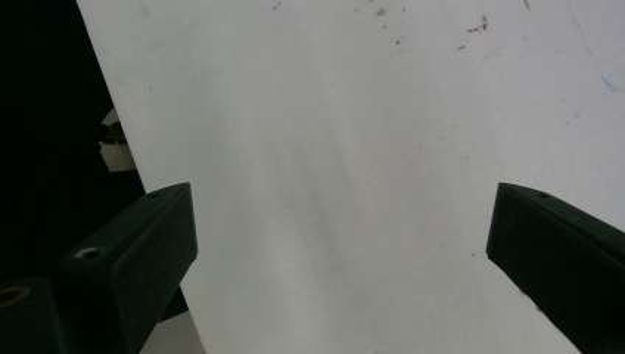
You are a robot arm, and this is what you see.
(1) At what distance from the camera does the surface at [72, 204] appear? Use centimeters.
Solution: 32.6 cm
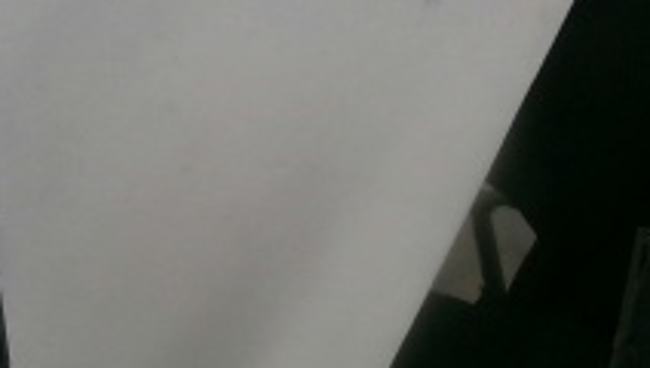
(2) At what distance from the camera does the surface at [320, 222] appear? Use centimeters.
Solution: 18.9 cm
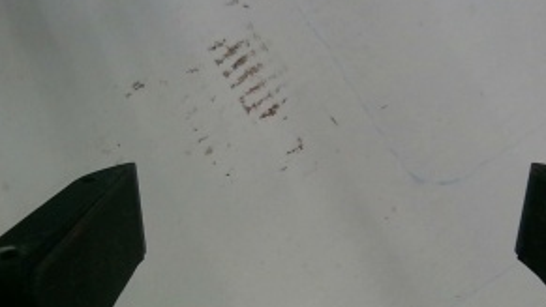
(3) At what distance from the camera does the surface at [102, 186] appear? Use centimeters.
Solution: 8.3 cm
